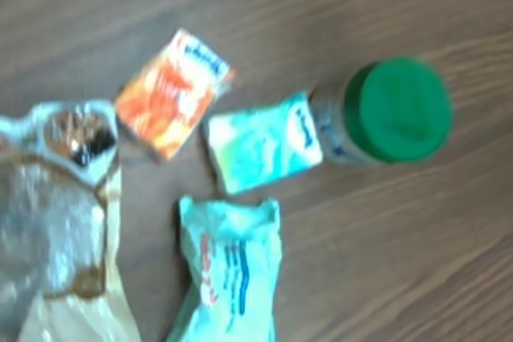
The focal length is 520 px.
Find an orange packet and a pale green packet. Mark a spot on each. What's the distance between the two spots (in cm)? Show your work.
Orange packet: pixel (170, 93), depth ≈ 33.4 cm
Pale green packet: pixel (262, 139), depth ≈ 34.6 cm
Gap across the image ≈ 6.7 cm
Depth gap = 34.6 − 33.4 = 1.2 cm
Distance = √(gap across the image² + depth gap²) = √(6.7² + 1.2²) = 6.8 cm
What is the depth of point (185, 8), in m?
0.38
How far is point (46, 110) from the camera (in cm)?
32.0
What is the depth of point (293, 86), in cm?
39.0
